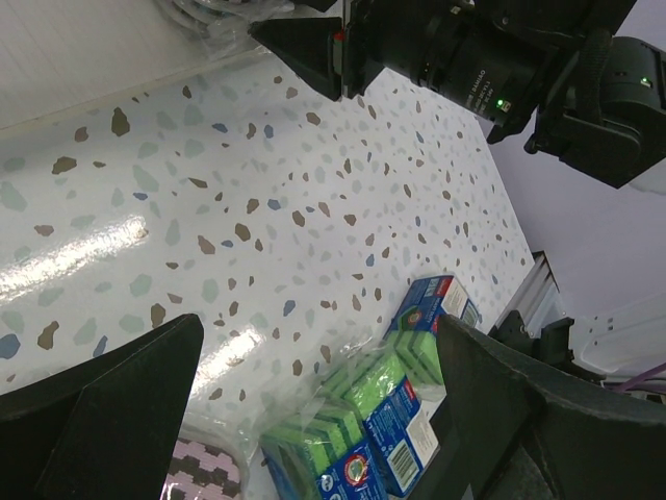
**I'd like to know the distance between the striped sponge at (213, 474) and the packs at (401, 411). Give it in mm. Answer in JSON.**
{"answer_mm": 190}

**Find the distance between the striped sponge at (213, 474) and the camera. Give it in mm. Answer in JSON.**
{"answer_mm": 281}

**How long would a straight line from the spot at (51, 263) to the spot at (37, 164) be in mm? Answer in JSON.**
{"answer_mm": 73}

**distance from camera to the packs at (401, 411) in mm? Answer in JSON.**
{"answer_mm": 399}

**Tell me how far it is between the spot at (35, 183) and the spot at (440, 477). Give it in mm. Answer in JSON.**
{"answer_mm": 529}

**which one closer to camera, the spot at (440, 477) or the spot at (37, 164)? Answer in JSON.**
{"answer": "spot at (37, 164)"}

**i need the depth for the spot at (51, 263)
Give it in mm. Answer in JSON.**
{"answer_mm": 287}

